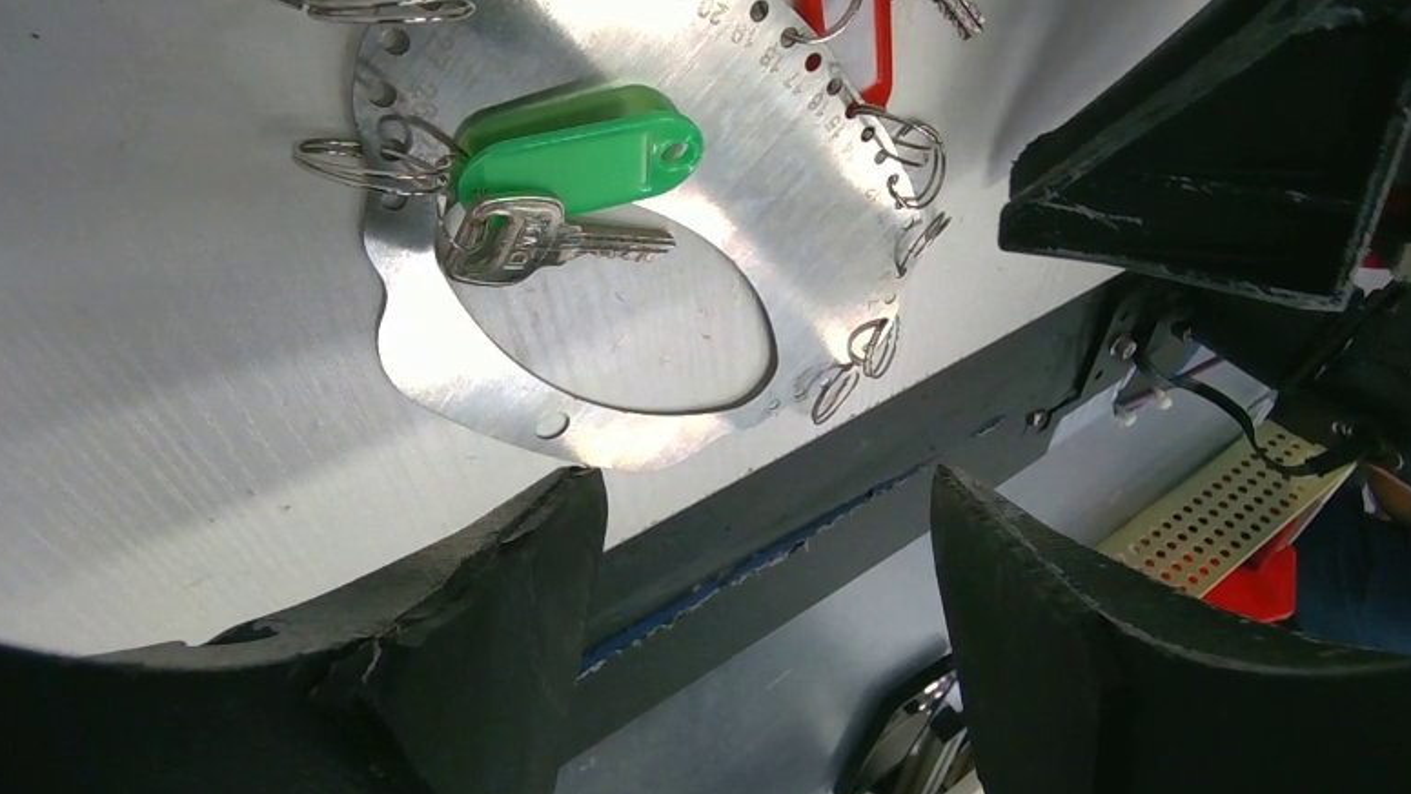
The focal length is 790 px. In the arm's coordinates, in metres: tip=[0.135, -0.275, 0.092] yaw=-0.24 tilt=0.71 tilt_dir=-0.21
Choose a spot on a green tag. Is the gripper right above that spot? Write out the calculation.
Green tag: at (598, 150)
Spot straight below the gripper: (585, 302)
Gap right in the image ≈ 0.007 m
Gap up in the image ≈ 0.040 m
Image right, in the arm's axes = (cos(yaw), sin(yaw)) = (cos(-0.24), sin(-0.24)) = (0.971, -0.238)
Image up, in the arm's axes = (-sin(yaw), cos(yaw)) = (0.238, 0.971)
Move = gap right · image right + gap up · image up = 0.007 · (0.971, -0.238) + 0.040 · (0.238, 0.971) = (0.016, 0.037) m
Target = tip + move = (0.135, -0.275) + (0.016, 0.037) = (0.151, -0.238) m
Length of the move = √(0.016² + 0.037²) = 0.040 m
Lined up (within 0.02 m)? 0.040 ≥ 0.02, so no
